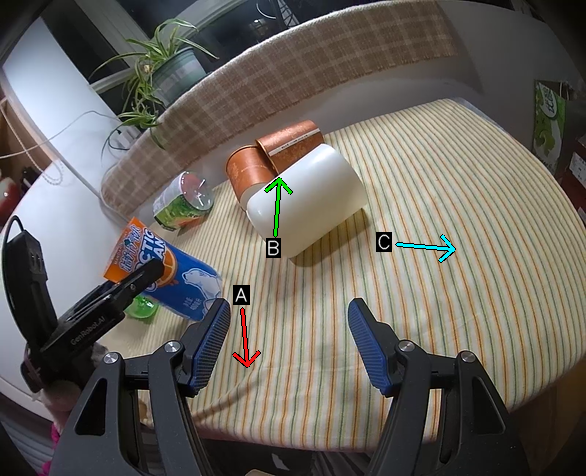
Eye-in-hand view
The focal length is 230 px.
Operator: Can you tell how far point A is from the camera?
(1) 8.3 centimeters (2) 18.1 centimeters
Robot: 2
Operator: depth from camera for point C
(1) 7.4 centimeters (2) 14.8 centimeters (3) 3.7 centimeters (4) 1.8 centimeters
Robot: 2
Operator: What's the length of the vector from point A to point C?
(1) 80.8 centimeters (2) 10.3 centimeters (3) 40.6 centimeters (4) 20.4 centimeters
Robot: 4
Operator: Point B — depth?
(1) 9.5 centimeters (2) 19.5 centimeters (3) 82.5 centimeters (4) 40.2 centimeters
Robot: 2
